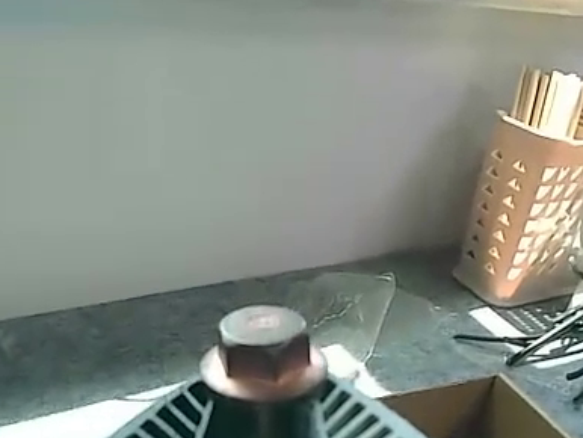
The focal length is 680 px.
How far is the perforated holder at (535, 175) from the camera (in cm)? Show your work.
True span ≈ 15.2 cm
Edges: (508, 305), (551, 138)
Apparent span = sqrt((551 - 508)^2 + (305 - 138)^2) = 172 px
Distance from the camera = focal length * true span / apparent span = 680 * 15.2 / 172 = 60.1 cm
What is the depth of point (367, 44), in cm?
53.8
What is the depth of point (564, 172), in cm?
55.4
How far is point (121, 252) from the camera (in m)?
0.516
